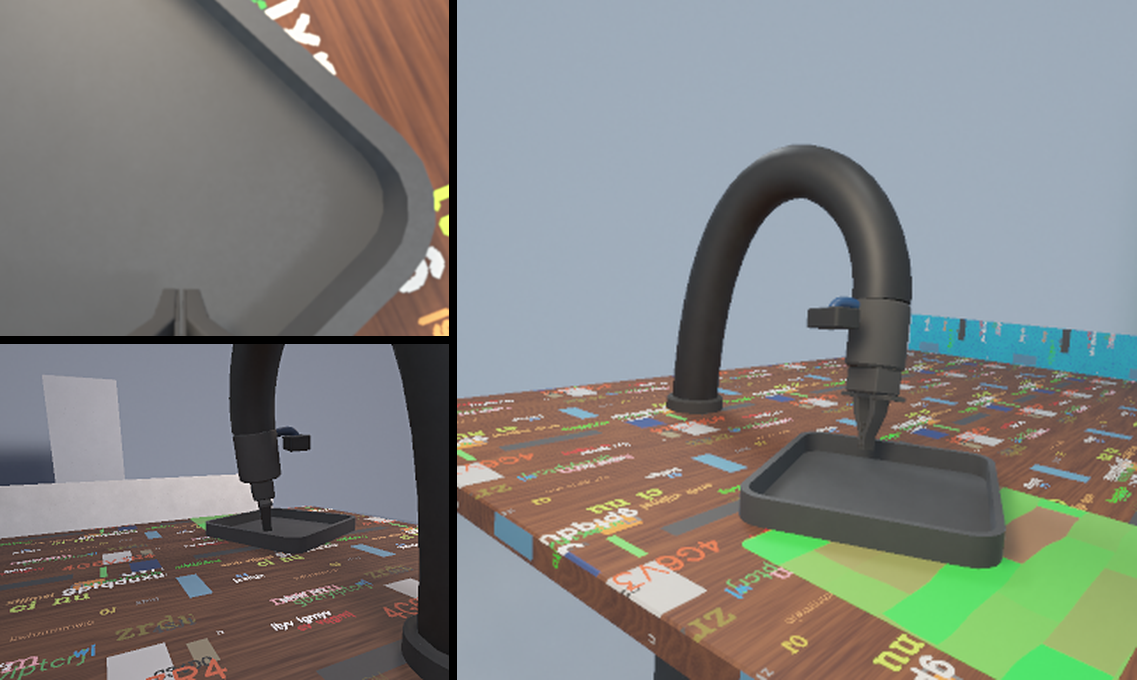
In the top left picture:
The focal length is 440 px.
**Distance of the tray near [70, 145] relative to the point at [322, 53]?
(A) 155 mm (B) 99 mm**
(B)

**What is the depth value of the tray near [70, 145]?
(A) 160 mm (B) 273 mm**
(A)

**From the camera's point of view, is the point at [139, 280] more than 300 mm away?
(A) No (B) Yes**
(A)

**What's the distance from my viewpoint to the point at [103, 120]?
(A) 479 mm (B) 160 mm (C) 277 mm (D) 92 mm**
(B)

